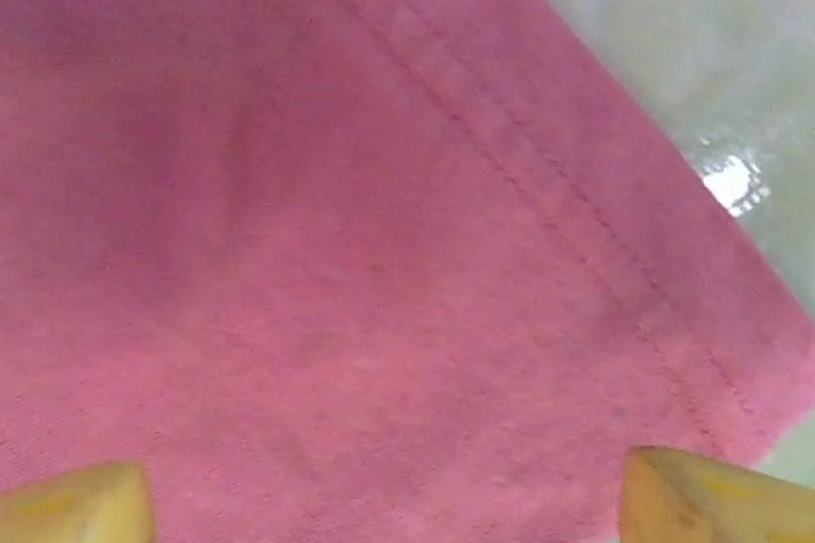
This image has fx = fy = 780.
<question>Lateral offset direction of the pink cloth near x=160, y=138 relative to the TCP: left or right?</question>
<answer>left</answer>
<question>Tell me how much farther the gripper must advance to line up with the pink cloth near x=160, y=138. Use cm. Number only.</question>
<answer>3.4</answer>
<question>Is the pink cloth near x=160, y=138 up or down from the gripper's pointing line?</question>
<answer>up</answer>
